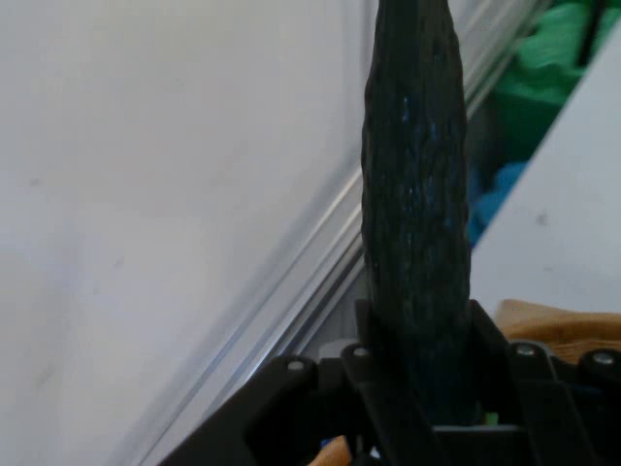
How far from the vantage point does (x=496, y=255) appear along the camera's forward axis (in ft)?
1.761

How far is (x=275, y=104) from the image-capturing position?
1.941 ft

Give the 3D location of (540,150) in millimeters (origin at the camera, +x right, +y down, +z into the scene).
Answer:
(227, -81, 585)

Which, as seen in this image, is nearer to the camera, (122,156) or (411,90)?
(411,90)

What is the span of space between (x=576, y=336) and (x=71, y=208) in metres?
0.379

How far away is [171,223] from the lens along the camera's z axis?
543 mm

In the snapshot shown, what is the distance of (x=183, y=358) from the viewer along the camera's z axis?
0.612 m

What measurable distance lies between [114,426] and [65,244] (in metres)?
0.212

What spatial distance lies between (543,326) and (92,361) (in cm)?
38.2

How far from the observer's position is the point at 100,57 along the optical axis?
17.00 inches

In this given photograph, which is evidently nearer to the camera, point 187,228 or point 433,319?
point 433,319

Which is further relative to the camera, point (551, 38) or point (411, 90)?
point (551, 38)

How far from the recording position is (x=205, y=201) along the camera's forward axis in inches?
22.29

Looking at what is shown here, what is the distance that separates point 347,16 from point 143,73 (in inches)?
10.07

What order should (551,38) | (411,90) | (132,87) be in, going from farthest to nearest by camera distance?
(551,38) > (132,87) > (411,90)

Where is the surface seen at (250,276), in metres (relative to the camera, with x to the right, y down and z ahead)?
(-0.067, 0.049, 0.649)

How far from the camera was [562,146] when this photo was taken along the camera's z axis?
0.581m

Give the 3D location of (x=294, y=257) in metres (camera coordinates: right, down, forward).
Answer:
(-0.019, 0.029, 0.661)

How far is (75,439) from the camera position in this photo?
55.0 centimetres

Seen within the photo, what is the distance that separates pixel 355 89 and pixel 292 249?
7.92 inches

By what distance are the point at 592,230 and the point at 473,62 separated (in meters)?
0.295

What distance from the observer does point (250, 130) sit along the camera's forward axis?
58.1 cm

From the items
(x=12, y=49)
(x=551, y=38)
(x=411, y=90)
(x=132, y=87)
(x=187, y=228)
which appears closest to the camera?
(x=411, y=90)
